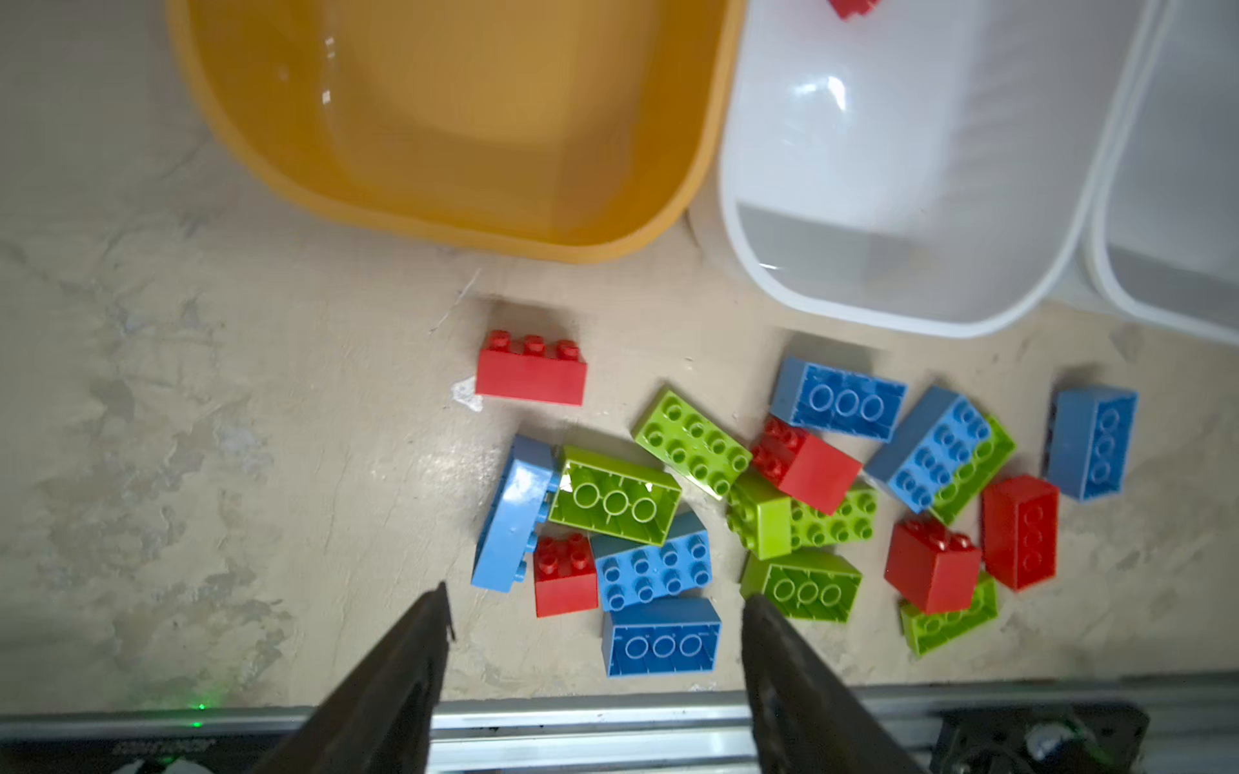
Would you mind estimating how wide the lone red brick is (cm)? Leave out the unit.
2.8
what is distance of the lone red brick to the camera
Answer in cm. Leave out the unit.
19.1
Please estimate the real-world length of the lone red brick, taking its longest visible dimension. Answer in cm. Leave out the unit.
4.7
